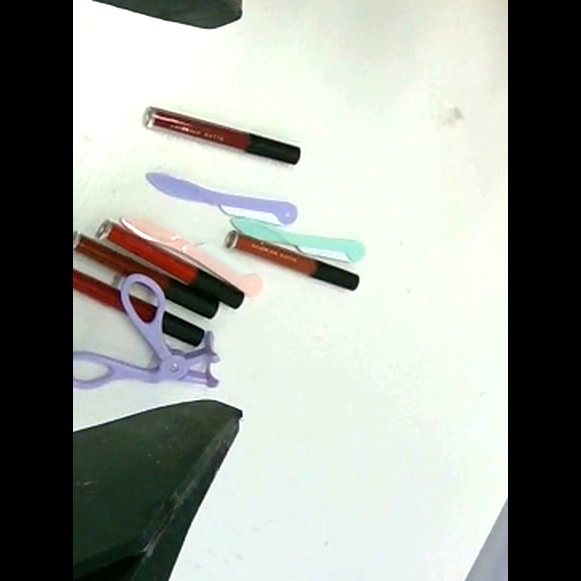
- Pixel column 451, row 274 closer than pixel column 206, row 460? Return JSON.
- {"answer": false}
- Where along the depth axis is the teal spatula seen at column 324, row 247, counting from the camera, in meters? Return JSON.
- {"answer_m": 0.451}
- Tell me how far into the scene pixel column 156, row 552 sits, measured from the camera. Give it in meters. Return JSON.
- {"answer_m": 0.097}
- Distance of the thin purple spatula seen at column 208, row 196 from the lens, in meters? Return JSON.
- {"answer_m": 0.408}
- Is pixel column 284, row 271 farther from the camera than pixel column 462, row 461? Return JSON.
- {"answer": false}
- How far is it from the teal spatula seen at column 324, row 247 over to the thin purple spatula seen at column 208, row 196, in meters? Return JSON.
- {"answer_m": 0.094}
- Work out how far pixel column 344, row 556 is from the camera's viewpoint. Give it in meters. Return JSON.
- {"answer_m": 0.532}
